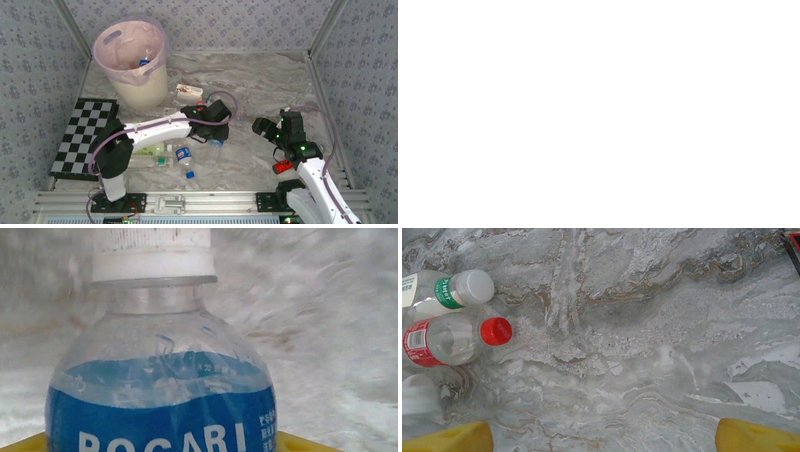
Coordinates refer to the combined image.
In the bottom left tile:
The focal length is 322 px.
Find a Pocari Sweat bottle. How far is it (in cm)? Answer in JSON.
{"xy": [156, 387], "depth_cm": 6.2}
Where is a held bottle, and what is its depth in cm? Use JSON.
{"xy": [159, 403], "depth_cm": 6.0}
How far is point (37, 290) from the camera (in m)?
0.168
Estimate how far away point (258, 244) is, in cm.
19.8
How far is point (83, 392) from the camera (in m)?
0.065
